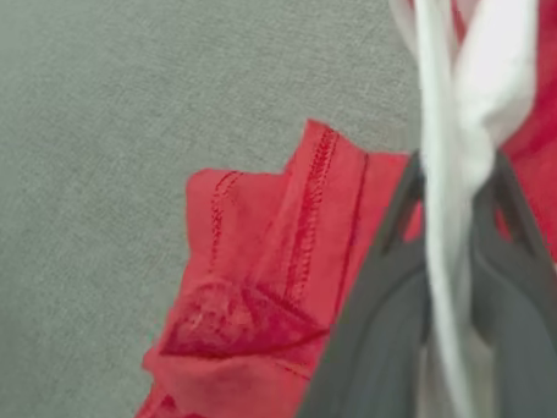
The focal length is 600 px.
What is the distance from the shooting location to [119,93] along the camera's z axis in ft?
1.076

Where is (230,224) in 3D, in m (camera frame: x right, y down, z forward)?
(-0.014, 0.004, 0.211)

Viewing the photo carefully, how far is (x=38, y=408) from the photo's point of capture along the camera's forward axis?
0.877ft

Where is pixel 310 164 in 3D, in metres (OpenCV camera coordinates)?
(0.010, -0.015, 0.204)

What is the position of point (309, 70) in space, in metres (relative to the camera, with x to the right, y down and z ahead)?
(0.012, -0.060, 0.263)

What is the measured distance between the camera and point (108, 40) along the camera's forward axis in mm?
362

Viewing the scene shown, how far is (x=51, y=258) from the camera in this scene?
11.84 inches

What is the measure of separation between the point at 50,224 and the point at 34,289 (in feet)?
0.098

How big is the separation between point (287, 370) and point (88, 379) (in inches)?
4.20

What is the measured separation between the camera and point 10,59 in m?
0.413

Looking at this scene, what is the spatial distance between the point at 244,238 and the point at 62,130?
17.0cm

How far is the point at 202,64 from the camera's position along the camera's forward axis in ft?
0.997

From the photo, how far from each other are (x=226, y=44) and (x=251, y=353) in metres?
0.167

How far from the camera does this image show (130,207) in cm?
28.6

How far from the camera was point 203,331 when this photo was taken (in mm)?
190

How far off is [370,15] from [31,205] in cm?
18.3

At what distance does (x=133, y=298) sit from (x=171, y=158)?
0.198ft

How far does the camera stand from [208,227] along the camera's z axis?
0.714 feet
